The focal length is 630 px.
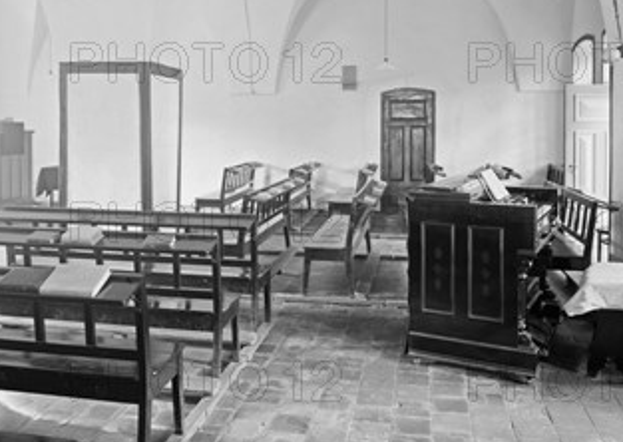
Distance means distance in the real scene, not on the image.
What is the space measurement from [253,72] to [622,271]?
920 cm

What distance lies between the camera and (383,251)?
8.49 meters

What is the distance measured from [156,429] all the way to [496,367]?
7.65ft

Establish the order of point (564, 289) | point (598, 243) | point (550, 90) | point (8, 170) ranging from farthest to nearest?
1. point (550, 90)
2. point (8, 170)
3. point (598, 243)
4. point (564, 289)

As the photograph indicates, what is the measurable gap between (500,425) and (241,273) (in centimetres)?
262

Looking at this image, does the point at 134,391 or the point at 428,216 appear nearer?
the point at 134,391

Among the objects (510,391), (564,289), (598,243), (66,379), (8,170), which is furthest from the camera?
(8,170)

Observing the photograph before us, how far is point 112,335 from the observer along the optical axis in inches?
161

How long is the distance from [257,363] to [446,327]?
138cm

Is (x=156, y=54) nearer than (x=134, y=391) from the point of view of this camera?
No

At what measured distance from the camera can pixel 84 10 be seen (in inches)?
213

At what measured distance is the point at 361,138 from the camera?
12.6 metres

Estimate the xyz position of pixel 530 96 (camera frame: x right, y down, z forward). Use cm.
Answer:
(406, -236, 1180)

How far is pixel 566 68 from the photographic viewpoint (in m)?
11.1

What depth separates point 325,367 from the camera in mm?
4543

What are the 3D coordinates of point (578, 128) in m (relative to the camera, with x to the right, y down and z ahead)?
(4.35, -1.56, 10.52)

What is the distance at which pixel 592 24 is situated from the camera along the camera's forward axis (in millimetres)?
9916

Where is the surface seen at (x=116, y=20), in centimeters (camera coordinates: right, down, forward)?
(-178, -182, 540)

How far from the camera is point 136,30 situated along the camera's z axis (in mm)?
5403

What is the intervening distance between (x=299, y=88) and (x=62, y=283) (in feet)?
33.7

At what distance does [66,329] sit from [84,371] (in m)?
1.65

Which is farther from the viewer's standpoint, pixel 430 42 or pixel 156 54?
pixel 430 42

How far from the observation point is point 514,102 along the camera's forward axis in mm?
11946
